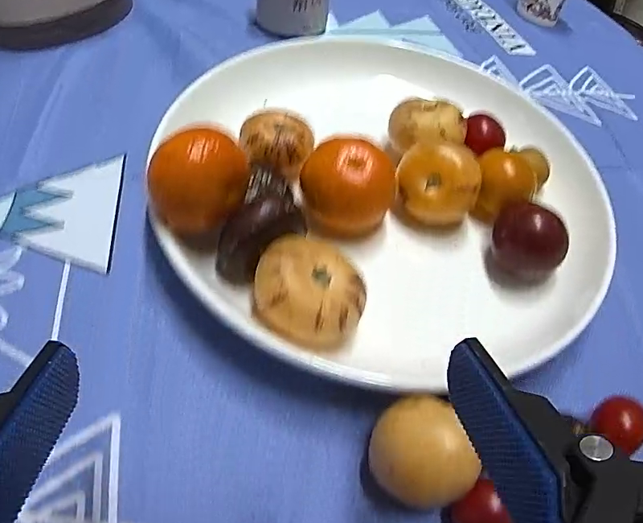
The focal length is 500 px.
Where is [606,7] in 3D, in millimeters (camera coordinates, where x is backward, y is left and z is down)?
(-1424, -1083, -880)

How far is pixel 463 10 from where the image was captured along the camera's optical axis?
485 mm

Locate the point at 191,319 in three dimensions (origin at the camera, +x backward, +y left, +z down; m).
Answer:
(-0.221, 0.059, 0.027)

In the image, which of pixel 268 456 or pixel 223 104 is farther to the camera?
pixel 223 104

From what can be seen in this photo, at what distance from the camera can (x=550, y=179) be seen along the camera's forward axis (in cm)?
28.6

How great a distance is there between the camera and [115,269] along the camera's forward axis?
0.763 feet

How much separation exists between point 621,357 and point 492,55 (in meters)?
0.310

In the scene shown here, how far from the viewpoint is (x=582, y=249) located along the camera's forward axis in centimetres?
24.5

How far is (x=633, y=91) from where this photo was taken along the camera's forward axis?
0.420 meters

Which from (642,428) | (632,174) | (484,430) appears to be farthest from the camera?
(632,174)

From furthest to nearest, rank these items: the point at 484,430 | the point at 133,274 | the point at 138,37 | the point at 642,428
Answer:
the point at 138,37 > the point at 133,274 > the point at 642,428 > the point at 484,430

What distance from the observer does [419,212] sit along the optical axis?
9.77 inches

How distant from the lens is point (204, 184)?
193 mm

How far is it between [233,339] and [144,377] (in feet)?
0.142

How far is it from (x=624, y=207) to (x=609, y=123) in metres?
0.112

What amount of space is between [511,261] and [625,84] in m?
0.352

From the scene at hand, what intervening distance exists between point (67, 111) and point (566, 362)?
354 millimetres

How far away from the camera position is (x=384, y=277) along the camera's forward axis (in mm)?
240

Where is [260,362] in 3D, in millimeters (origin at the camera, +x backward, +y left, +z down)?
(-212, 26, 44)

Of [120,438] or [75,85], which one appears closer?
[120,438]

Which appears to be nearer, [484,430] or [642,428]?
[484,430]

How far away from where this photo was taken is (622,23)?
1.372 m

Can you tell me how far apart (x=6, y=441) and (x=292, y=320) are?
0.123m
